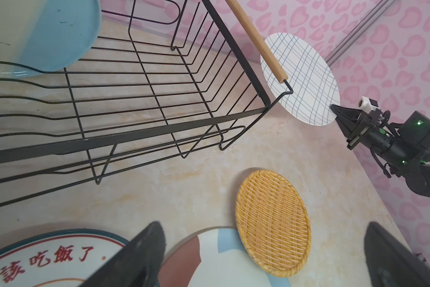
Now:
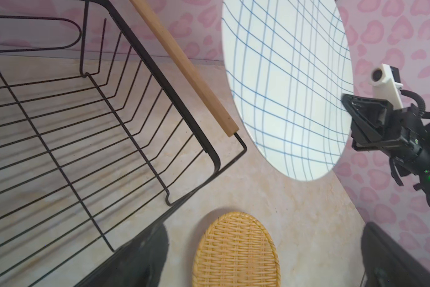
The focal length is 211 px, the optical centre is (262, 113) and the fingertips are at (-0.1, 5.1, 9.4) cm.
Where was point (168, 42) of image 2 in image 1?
[241, 13]
